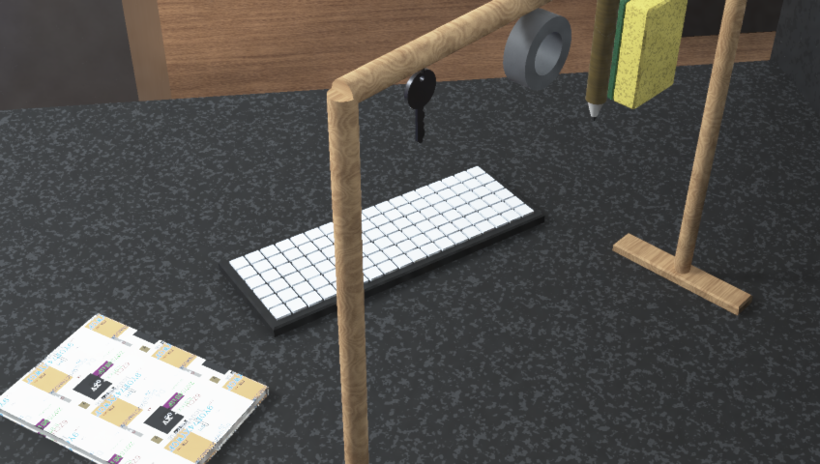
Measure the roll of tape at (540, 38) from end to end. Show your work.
Physical span ≈ 5.2 cm
Edges: (522, 84), (551, 12)
Apparent span = sqrt((551 - 522)^2 + (84 - 12)^2) = 78 px
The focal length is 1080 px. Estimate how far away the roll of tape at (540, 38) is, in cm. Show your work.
Depth = focal length * physical span / apparent span = 1080 * 5.2 / 78 = 72.0 cm
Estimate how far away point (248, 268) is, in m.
1.186
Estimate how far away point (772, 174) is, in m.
1.362
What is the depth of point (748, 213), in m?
1.298
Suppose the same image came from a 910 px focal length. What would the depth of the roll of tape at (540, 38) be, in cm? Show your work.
Depth = focal length * physical span / apparent span = 910 * 5.2 / 78 = 60.7 cm
